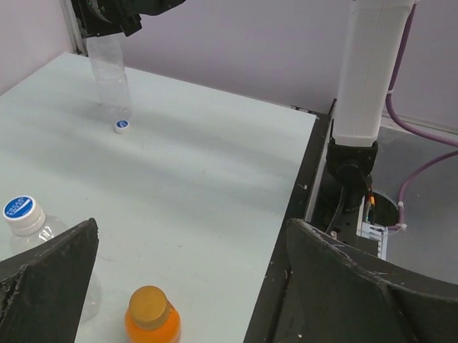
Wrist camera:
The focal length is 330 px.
lateral offset of the little blue cap at 24,216 from the gripper fingers? Reply in plain English.
Answer: Looks like 147 millimeters to the left.
hmm, the yellow bottle at 152,319... left of my hand or right? Reply in plain English.
Answer: Confirmed: left.
After going 39 millimeters forward, am I still short of the little blue cap at 24,216? Write 1 for yes and 0 for no.
Answer: 1
